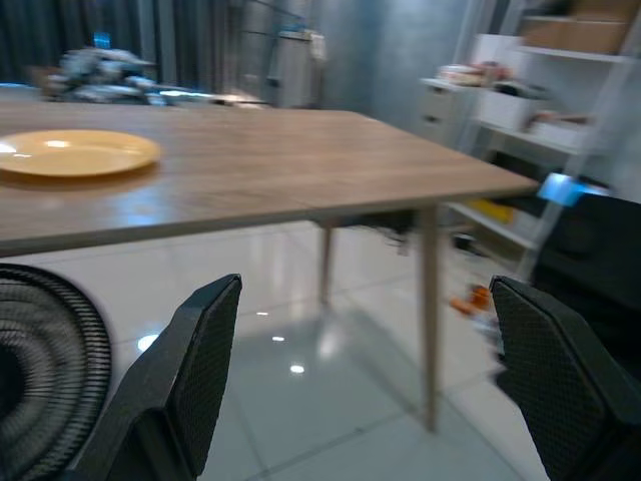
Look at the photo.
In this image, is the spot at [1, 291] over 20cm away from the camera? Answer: Yes.
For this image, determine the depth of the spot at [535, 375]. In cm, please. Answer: 8.7cm.
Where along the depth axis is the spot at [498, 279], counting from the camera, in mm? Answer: 108mm.
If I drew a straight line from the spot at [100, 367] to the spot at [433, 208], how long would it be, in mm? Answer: 610mm.
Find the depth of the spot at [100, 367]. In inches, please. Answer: 22.9in.
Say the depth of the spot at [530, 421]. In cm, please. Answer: 9.1cm.
